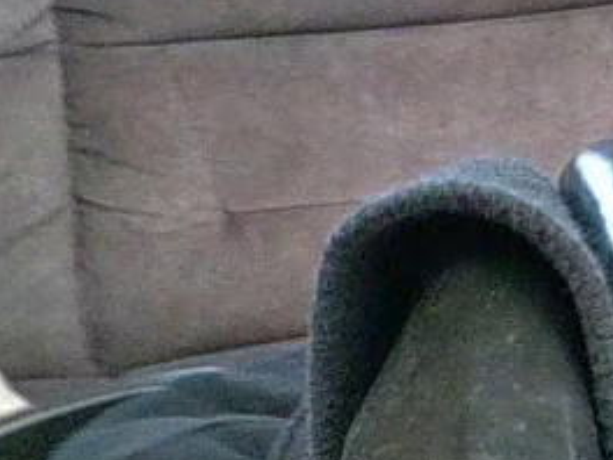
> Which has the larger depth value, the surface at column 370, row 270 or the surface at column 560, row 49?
the surface at column 560, row 49
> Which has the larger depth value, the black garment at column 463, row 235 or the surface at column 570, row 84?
the surface at column 570, row 84
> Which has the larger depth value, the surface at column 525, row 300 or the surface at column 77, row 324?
the surface at column 77, row 324
